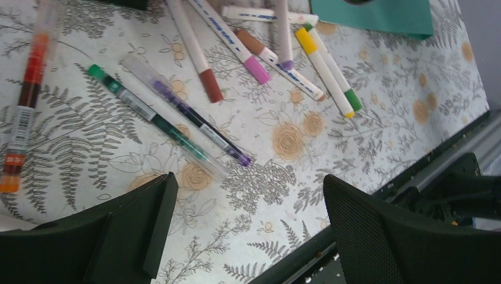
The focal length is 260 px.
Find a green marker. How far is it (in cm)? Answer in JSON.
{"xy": [328, 58], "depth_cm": 30.4}
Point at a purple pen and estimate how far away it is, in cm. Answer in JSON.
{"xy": [140, 68], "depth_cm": 21.2}
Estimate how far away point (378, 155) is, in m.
0.343
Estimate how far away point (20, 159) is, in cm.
17.0
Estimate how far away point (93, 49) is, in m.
0.202
